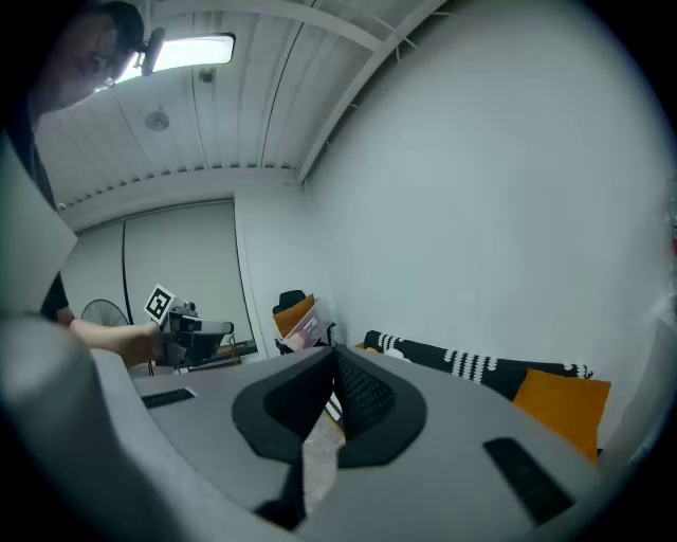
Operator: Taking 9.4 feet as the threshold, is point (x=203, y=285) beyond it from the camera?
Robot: No
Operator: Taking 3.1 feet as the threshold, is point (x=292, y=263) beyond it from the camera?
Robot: Yes
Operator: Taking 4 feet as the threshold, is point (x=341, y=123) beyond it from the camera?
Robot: Yes
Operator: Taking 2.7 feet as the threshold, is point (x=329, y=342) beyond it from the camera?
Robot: Yes
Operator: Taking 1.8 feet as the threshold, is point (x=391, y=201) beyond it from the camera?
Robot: Yes
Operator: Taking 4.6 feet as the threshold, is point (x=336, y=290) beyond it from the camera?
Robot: Yes
